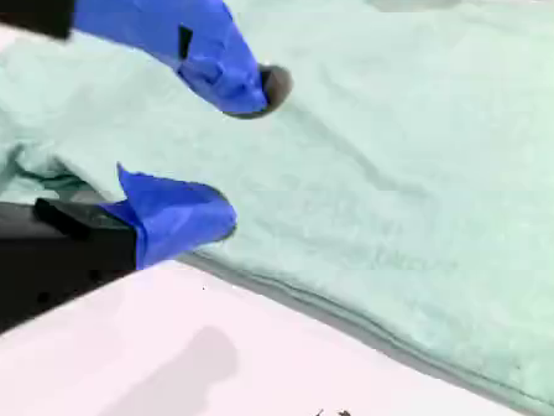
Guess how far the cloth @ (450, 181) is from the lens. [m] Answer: 0.301
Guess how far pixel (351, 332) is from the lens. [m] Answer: 0.249
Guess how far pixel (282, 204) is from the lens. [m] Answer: 0.300
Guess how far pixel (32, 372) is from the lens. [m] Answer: 0.243
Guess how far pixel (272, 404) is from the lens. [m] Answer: 0.224
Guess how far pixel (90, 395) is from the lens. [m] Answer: 0.233
